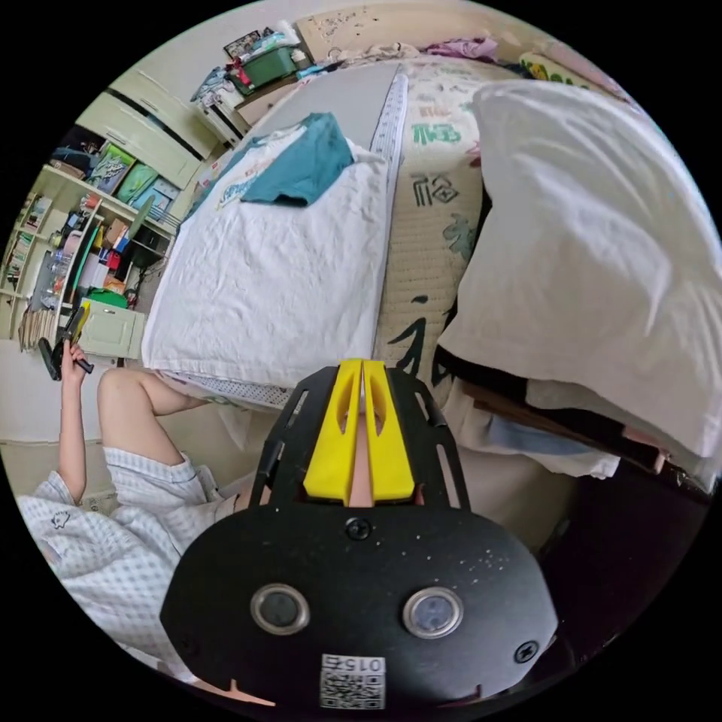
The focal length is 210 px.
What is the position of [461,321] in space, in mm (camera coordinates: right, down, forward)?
(95, -44, 184)

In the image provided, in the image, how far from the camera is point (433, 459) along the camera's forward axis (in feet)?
0.22

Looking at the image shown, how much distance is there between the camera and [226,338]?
0.30 m

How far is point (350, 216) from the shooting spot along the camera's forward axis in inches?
10.50

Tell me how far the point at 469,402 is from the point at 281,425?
8.37 inches

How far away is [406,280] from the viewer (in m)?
0.26

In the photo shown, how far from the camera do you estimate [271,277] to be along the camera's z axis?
290mm

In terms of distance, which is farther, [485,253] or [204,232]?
[204,232]

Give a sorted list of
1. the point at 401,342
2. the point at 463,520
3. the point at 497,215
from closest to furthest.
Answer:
the point at 463,520 → the point at 497,215 → the point at 401,342

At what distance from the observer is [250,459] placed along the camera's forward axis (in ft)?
3.00

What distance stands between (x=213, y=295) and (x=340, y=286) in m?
0.25

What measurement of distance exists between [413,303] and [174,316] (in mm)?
497

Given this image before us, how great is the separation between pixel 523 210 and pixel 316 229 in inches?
10.76

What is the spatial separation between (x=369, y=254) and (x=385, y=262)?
0.02 m

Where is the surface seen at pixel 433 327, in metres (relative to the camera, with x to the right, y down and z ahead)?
(0.087, -0.048, 0.242)

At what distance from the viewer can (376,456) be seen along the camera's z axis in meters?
0.07

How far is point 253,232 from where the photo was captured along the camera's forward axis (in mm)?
311

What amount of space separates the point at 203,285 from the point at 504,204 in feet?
1.62

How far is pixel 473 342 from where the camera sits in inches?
6.63

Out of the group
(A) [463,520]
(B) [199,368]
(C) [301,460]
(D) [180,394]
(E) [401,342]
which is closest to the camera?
(A) [463,520]

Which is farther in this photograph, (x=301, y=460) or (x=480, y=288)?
(x=480, y=288)

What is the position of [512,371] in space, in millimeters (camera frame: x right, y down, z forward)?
(117, 3, 138)

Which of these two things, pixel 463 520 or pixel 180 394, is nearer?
pixel 463 520
